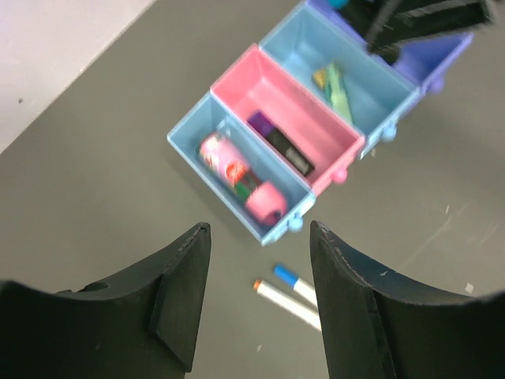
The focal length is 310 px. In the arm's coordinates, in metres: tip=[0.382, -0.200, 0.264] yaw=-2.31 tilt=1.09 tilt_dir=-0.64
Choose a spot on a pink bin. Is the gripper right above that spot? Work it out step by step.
Pink bin: at (255, 84)
Going straight down, the gripper lands at: (298, 245)
Gap right in the image ≈ -0.048 m
Gap up in the image ≈ 0.213 m
Image right, in the arm's axes = (cos(yaw), sin(yaw)) = (cos(-2.31), sin(-2.31)) = (-0.674, -0.739)
Image up, in the arm's axes = (-sin(yaw), cos(yaw)) = (0.739, -0.674)
Move = gap right * image right + gap up * image up = -0.048 * (-0.674, -0.739) + 0.213 * (0.739, -0.674) = (0.190, -0.108) m
Goal = tip + move = (0.382, -0.200) + (0.190, -0.108) = (0.572, -0.308) m
Distance to move = sqrt(0.190^2 + (-0.108)^2) = 0.219 m
Lined up (within 0.02 m)? 0.219 >= 0.02, so no
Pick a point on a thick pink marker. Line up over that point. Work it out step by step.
Thick pink marker: at (262, 199)
Going straight down, the gripper lands at: (298, 245)
Gap right in the image ≈ -0.035 m
Gap up in the image ≈ 0.050 m
Image right, in the arm's axes = (cos(yaw), sin(yaw)) = (cos(-2.31), sin(-2.31)) = (-0.674, -0.739)
Image up, in the arm's axes = (-sin(yaw), cos(yaw)) = (0.739, -0.674)
Move = gap right * image right + gap up * image up = -0.035 * (-0.674, -0.739) + 0.050 * (0.739, -0.674) = (0.061, -0.008) m
Goal = tip + move = (0.382, -0.200) + (0.061, -0.008) = (0.443, -0.208) m
Distance to move = sqrt(0.061^2 + (-0.008)^2) = 0.062 m
Lined up to begin with (within 0.02 m)? 0.062 >= 0.02, so no
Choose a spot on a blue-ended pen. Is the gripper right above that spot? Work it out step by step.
Blue-ended pen: at (298, 284)
Going straight down, the gripper lands at: (298, 245)
Gap right in the image ≈ -0.001 m
Gap up in the image ≈ -0.047 m
Image right, in the arm's axes = (cos(yaw), sin(yaw)) = (cos(-2.31), sin(-2.31)) = (-0.674, -0.739)
Image up, in the arm's axes = (-sin(yaw), cos(yaw)) = (0.739, -0.674)
Move = gap right * image right + gap up * image up = -0.001 * (-0.674, -0.739) + (-0.047) * (0.739, -0.674) = (-0.034, 0.032) m
Goal = tip + move = (0.382, -0.200) + (-0.034, 0.032) = (0.348, -0.168) m
Distance to move = sqrt((-0.034)^2 + 0.032^2) = 0.047 m
Lined up (within 0.02 m)? 0.047 >= 0.02, so no
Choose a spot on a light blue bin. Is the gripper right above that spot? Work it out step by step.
Light blue bin: at (209, 116)
Going straight down, the gripper lands at: (298, 245)
Gap right in the image ≈ -0.100 m
Gap up in the image ≈ 0.158 m
Image right, in the arm's axes = (cos(yaw), sin(yaw)) = (cos(-2.31), sin(-2.31)) = (-0.674, -0.739)
Image up, in the arm's axes = (-sin(yaw), cos(yaw)) = (0.739, -0.674)
Move = gap right * image right + gap up * image up = -0.100 * (-0.674, -0.739) + 0.158 * (0.739, -0.674) = (0.184, -0.033) m
Goal = tip + move = (0.382, -0.200) + (0.184, -0.033) = (0.566, -0.233) m
Distance to move = sqrt(0.184^2 + (-0.033)^2) = 0.187 m
Lined up (within 0.02 m)? 0.187 >= 0.02, so no
